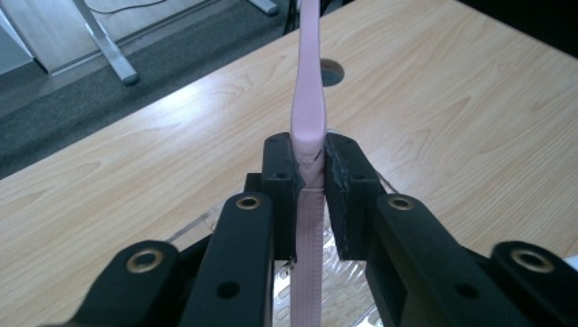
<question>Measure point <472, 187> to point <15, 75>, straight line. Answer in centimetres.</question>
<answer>156.9</answer>
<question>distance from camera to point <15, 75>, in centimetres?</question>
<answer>115.5</answer>
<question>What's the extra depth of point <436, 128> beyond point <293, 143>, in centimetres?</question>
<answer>20.8</answer>
